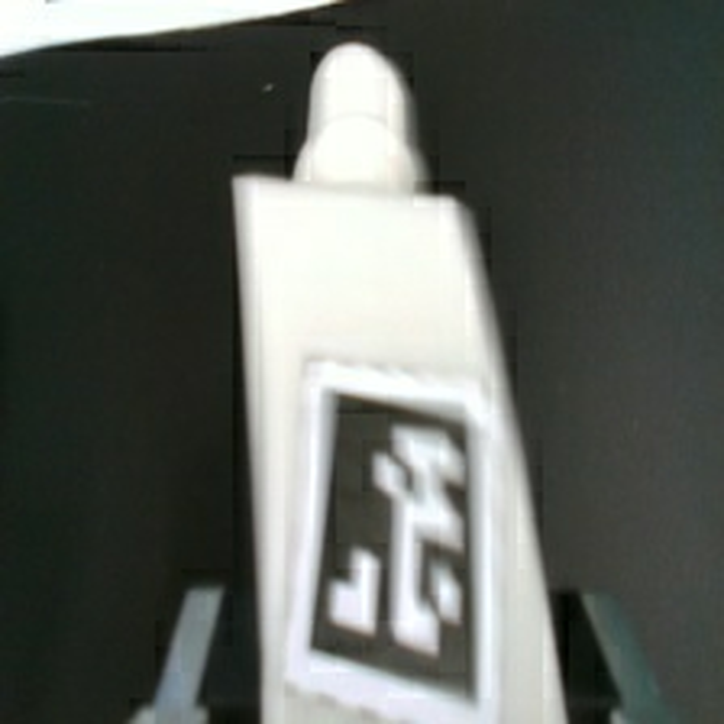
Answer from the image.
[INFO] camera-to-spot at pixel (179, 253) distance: 4.7 in
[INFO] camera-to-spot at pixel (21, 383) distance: 4.3 in
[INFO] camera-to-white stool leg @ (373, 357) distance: 2.8 in
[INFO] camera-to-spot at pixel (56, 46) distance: 5.5 in
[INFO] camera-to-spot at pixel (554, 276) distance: 4.6 in
